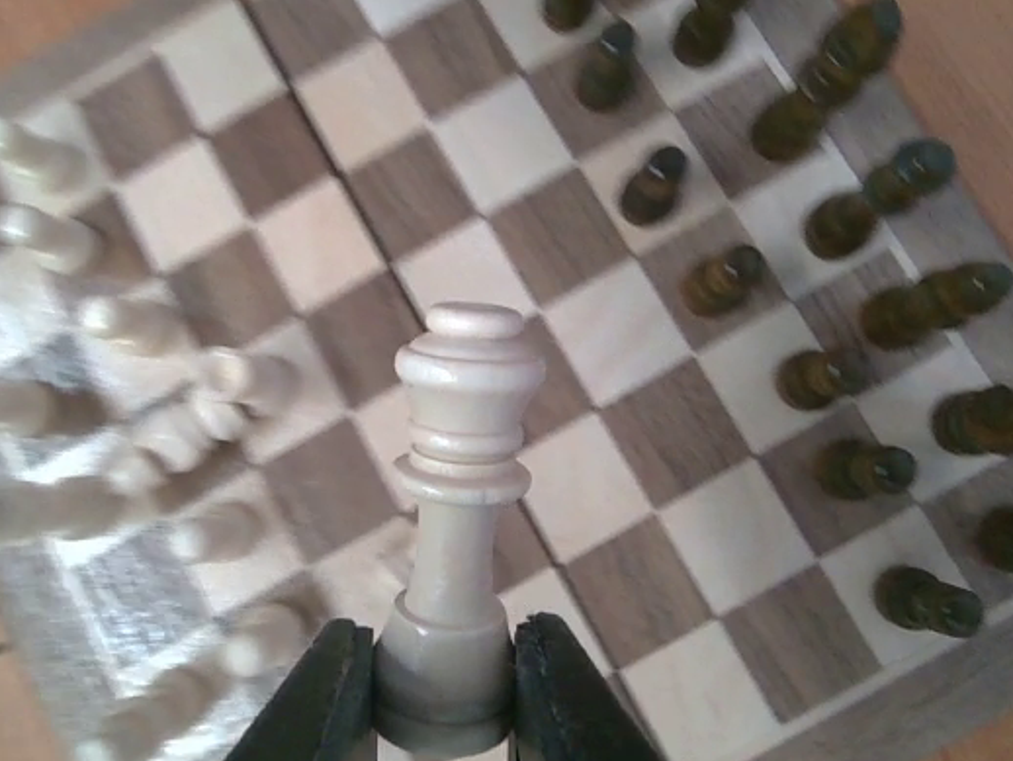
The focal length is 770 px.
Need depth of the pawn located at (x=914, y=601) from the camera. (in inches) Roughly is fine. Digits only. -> 7
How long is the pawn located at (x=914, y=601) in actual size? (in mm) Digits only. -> 25
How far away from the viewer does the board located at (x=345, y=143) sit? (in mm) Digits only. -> 216
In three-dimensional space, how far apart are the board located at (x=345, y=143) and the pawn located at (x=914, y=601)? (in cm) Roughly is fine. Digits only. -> 19
